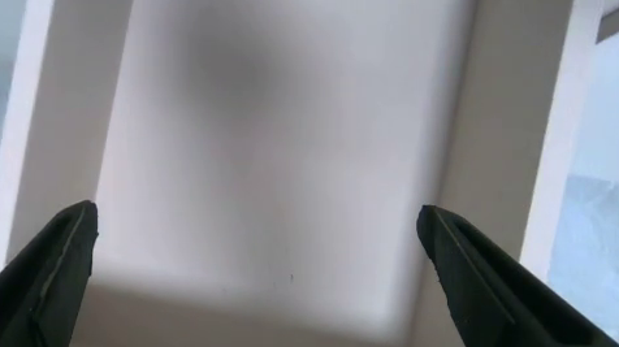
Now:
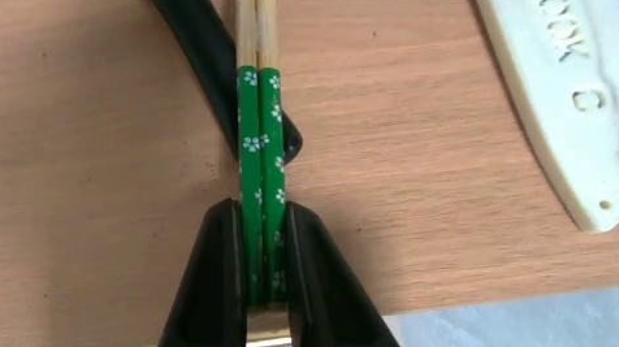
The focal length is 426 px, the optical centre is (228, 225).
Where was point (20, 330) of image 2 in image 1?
out of view
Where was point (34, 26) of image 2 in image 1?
out of view
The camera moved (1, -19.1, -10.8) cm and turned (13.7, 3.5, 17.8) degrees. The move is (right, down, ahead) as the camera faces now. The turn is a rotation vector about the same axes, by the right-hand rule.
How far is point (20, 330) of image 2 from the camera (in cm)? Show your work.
Same point in image 1: out of view, so can't triangulate
Depth ≈ 14.4 cm
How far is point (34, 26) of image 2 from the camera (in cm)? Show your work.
Same point in image 1: out of view, so can't triangulate
Depth ≈ 16.2 cm
